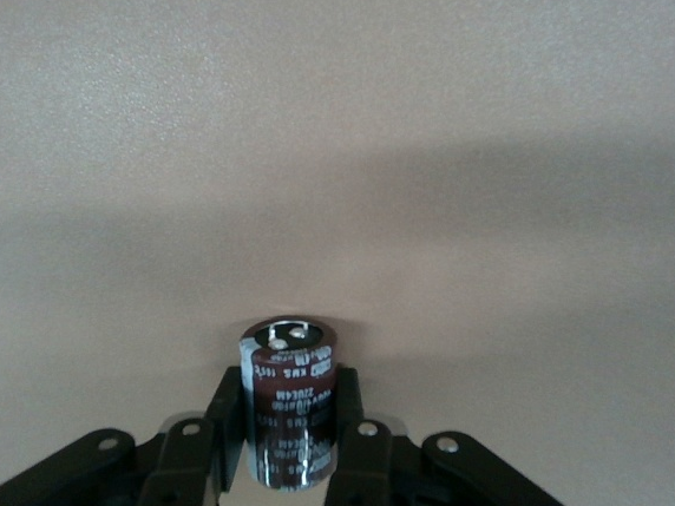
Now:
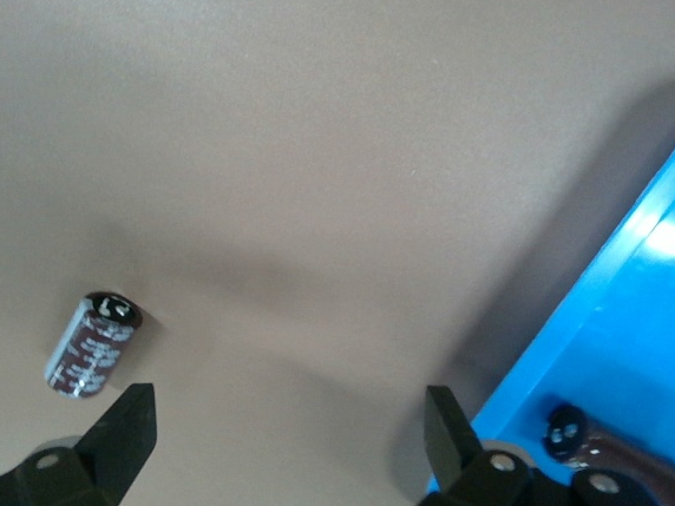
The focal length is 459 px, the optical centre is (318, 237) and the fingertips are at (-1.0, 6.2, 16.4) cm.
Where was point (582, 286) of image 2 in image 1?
out of view
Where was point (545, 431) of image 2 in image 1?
out of view
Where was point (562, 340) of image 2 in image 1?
out of view
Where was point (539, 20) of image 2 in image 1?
out of view
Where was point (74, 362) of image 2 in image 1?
[279, 437]
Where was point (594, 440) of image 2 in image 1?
out of view
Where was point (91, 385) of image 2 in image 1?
[318, 459]
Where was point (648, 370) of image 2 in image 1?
out of view
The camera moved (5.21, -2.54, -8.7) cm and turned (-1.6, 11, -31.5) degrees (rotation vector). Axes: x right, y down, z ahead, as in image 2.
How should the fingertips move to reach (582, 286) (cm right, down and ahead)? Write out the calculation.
Same point in image 1: out of view, so can't triangulate
Estimated depth ≈ 19.9 cm
Right of the camera = (x - centre x) · depth / focal length = (582 - 318) · 19.9 / 459 = 11.4 cm
Down from the camera = (y - centre y) · depth / focal length = (286 - 237) · 19.9 / 459 = 2.1 cm
From the fingertips = (right, down, depth) - fingertips = (11.4, 2.1, 19.9) - (-1.0, 6.2, 16.4) = (12.4, -4.1, 3.5) cm
Between the fingers? no
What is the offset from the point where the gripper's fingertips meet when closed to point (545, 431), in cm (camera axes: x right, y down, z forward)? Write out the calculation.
Same point in image 1: out of view, so can't triangulate
Estimated depth ≈ 24.7 cm
Right of the camera ≈ 12.4 cm
Down from the camera ≈ 10.6 cm
From the fingertips = (right, down, depth) - fingertips = (12.4, 10.6, 24.7) - (-1.0, 6.2, 16.4) = (13.4, 4.4, 8.3) cm
Between the fingers? no
